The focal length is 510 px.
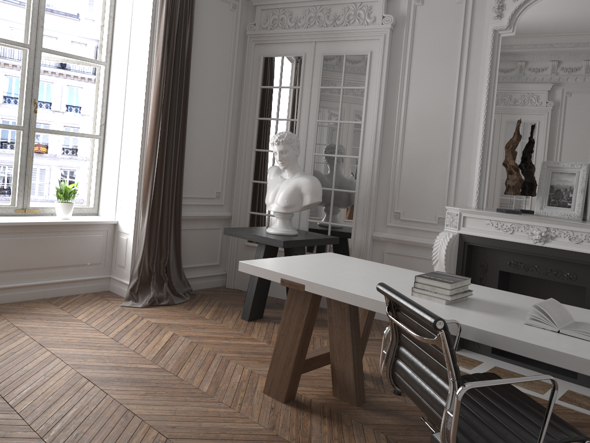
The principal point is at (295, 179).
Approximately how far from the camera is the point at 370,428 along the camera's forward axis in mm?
2696

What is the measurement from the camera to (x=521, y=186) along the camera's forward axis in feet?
13.6

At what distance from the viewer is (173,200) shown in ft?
15.9

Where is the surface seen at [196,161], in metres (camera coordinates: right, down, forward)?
(-1.01, -0.19, 5.20)

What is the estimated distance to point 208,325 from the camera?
13.7 feet

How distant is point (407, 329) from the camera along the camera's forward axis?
5.59ft

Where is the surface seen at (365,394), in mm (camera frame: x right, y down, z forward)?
(414, 1269, 3013)

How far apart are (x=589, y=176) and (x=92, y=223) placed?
166 inches

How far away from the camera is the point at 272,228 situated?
14.9 feet

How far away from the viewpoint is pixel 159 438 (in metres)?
2.42

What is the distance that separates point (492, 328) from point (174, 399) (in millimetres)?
1762

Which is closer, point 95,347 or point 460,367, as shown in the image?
point 95,347

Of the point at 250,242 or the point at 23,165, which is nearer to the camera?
the point at 23,165

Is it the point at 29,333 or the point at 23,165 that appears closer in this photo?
the point at 29,333

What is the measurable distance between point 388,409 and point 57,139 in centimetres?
639

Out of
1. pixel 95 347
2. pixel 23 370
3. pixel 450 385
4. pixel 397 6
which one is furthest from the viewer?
pixel 397 6

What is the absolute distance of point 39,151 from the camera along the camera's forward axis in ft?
24.2

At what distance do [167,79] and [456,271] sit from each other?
3059mm

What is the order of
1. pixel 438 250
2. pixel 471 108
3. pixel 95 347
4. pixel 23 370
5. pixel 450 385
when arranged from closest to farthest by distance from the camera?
pixel 450 385, pixel 23 370, pixel 95 347, pixel 438 250, pixel 471 108

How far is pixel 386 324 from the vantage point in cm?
465

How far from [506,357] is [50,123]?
6.64 m

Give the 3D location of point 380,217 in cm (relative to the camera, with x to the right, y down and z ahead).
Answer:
(81, 35, 483)

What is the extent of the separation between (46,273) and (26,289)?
203 mm
